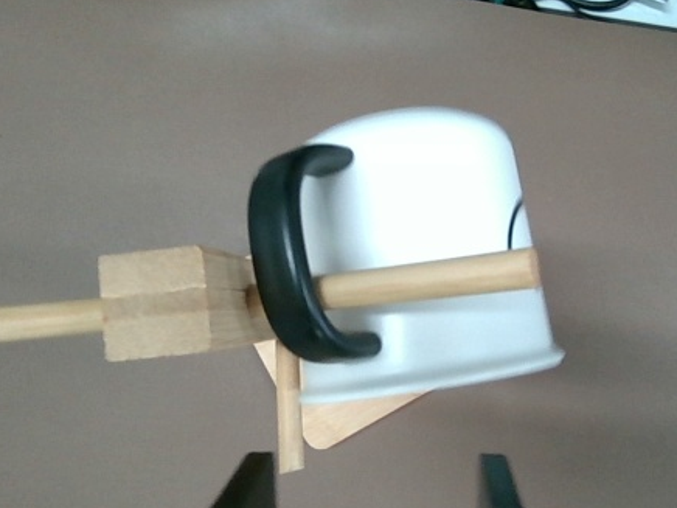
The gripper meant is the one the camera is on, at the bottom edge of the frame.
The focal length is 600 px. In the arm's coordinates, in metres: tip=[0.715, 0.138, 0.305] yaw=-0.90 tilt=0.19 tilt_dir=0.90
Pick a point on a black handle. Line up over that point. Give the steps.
Black handle: pixel (291, 303)
Going straight down, the gripper lands at: (417, 393)
Error right in the image ~ -0.018 m
Error up in the image ~ 0.054 m
Image right, in the arm's axes = (cos(yaw), sin(yaw)) = (cos(-0.90), sin(-0.90)) = (0.622, -0.783)
Image up, in the arm's axes = (-sin(yaw), cos(yaw)) = (0.783, 0.622)
Move = error right * image right + error up * image up = -0.018 * (0.622, -0.783) + 0.054 * (0.783, 0.622) = (0.031, 0.048) m
Goal = tip + move = (0.715, 0.138) + (0.031, 0.048) = (0.746, 0.186) m
Distance to move = sqrt(0.031**2 + 0.048**2) = 0.057 m
Lined up before the move (within 0.02 m)? 0.057 >= 0.02, so no
